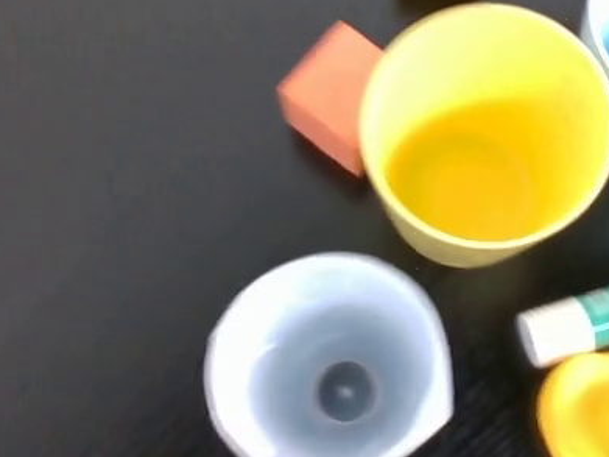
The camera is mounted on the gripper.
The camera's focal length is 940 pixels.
Q: Find the orange block. Give the pixel, then the depth in inches. Return JSON.
A: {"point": [329, 95], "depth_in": 13}
